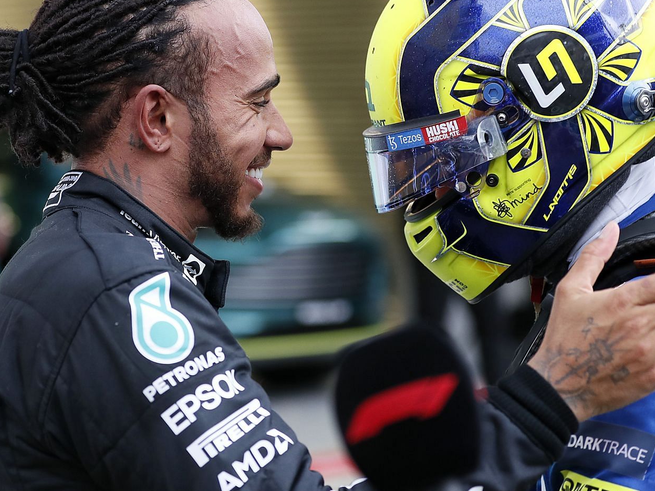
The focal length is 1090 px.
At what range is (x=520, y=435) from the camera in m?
1.46

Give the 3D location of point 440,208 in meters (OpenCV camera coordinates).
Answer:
(0.19, -0.06, 1.87)

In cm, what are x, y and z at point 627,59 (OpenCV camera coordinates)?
(48, -30, 175)

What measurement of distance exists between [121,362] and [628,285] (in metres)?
0.71

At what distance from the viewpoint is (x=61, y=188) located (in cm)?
187

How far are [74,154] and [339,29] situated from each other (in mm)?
8240

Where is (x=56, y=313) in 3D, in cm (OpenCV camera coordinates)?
(-39, 10, 159)

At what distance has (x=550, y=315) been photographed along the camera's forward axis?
1.56m

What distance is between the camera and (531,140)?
1770 millimetres

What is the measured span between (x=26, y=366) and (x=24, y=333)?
51 mm

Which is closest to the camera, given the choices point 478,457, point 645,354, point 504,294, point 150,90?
point 478,457

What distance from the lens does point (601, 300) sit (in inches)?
58.0

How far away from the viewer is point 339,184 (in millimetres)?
9109

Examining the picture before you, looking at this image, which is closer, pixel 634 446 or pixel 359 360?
pixel 359 360

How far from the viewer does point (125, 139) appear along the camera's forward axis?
1.88 m

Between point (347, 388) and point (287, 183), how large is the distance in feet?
24.2

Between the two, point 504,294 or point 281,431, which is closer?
point 281,431

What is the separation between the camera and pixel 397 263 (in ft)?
27.7

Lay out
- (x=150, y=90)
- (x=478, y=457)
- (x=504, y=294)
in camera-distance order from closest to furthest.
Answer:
(x=478, y=457) < (x=150, y=90) < (x=504, y=294)

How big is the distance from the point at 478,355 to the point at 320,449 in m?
1.40

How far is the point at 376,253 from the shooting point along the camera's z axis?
7.79 metres

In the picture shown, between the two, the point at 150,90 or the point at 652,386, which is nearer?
the point at 652,386

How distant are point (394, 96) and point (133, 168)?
465 mm
